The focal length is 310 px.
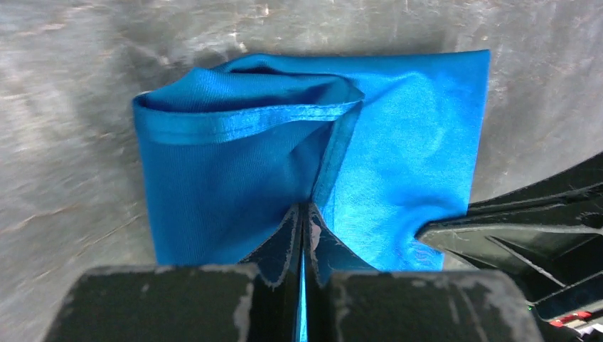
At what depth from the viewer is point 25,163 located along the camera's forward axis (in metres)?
0.093

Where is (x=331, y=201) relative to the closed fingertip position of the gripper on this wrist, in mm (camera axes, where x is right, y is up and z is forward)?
(15, 4, 5)

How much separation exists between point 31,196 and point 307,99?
0.098 m

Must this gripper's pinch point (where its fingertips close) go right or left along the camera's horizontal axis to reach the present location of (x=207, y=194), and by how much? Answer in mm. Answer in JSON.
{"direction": "left", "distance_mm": 35}

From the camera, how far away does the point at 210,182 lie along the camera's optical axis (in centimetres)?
11.4

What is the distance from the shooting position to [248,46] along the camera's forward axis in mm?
113

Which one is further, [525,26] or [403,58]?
[525,26]

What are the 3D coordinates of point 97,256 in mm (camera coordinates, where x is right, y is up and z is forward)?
(-78, -32, 114)

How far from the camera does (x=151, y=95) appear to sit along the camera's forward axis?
3.88 inches

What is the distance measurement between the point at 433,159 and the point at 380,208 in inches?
1.46

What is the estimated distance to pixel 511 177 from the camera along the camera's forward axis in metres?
0.266

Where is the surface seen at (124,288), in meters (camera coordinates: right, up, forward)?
(-0.019, -0.012, 0.032)

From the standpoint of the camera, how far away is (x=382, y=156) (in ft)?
0.498

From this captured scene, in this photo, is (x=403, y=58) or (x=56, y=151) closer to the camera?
(x=56, y=151)

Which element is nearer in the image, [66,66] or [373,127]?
[66,66]

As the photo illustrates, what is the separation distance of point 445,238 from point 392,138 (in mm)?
72

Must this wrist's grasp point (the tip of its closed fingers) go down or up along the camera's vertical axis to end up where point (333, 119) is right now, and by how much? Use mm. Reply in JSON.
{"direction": "up", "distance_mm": 40}

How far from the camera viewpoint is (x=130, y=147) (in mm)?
106

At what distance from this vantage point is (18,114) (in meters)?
0.088

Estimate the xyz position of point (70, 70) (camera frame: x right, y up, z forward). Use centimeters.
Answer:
(-7.0, 3.0, 9.0)

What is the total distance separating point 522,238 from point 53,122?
214 mm

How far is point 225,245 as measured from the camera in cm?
12.5

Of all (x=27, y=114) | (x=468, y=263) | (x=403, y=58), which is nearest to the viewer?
(x=27, y=114)

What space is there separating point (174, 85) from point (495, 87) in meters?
0.199

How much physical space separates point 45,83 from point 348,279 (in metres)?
0.104

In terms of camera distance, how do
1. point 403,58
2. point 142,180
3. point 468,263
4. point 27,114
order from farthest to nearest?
1. point 468,263
2. point 403,58
3. point 142,180
4. point 27,114

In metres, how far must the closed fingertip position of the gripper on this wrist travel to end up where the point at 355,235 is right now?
0.040
